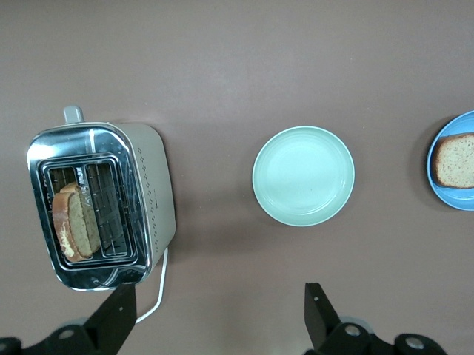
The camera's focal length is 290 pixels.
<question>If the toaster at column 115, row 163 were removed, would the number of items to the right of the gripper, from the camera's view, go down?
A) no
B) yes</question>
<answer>A</answer>
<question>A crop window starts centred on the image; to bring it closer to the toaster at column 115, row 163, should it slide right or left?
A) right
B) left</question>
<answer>B</answer>
